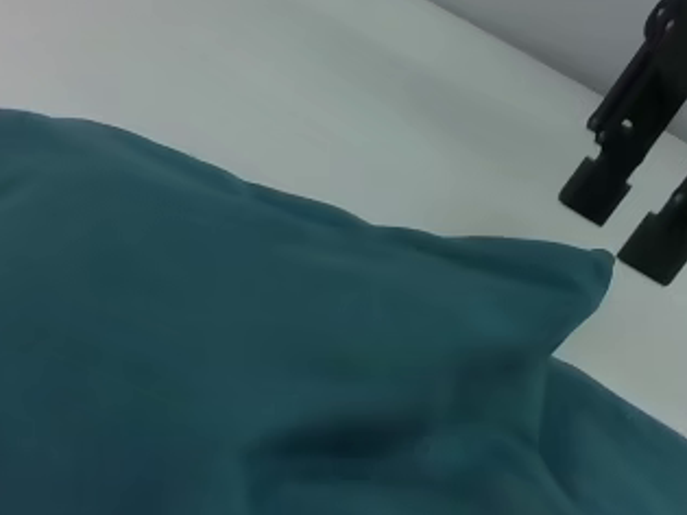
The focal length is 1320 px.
Figure out whether the point at (668, 190) or the point at (391, 204) is nearer the camera.
A. the point at (391, 204) B. the point at (668, 190)
A.
Checking: how far is the blue shirt at (179, 461) from my camera right now?
A. 33.9 cm B. 48.0 cm
A.
How far away does the point at (541, 304) sit from the point where this was shot?
A. 11.6 cm B. 5.7 cm C. 48.9 cm D. 23.9 cm
C.
